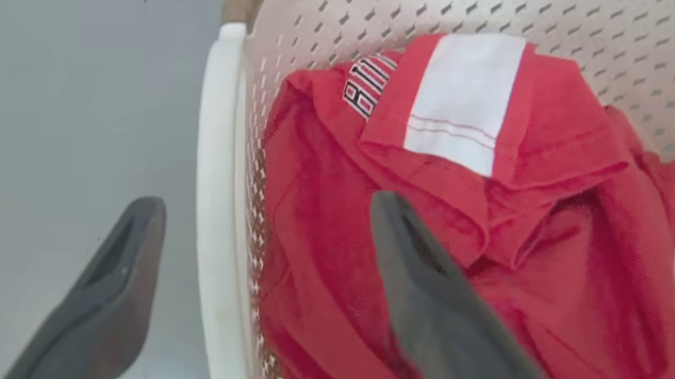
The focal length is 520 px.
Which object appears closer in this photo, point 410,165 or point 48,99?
point 410,165

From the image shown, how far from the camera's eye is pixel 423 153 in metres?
0.226

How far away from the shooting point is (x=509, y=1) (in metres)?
0.236

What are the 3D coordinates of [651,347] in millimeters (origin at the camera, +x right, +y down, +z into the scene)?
(129, 65, 237)

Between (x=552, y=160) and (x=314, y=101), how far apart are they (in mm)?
108

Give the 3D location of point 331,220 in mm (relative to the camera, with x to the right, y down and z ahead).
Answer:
(-4, 15, 250)

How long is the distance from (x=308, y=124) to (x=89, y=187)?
0.399 ft

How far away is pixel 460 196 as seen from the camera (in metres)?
0.218

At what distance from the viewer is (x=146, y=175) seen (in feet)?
0.892

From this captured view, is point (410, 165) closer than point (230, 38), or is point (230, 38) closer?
point (230, 38)

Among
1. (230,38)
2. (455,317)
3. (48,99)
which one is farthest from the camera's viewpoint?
(48,99)

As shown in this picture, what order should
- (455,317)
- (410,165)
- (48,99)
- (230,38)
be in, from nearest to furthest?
(455,317) < (230,38) < (410,165) < (48,99)

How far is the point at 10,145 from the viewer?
0.262 meters

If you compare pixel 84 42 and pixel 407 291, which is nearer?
pixel 407 291

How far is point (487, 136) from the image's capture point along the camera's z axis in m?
0.225

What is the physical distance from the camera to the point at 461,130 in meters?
0.224

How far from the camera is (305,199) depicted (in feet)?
0.813

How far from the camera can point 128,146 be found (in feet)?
0.895

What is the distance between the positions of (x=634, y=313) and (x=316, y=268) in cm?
13.5

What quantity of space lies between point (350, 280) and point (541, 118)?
0.361ft

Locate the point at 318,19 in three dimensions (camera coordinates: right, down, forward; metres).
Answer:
(-0.008, -0.071, 0.212)

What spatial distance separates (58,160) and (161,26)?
0.095 metres

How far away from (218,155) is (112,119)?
0.547ft
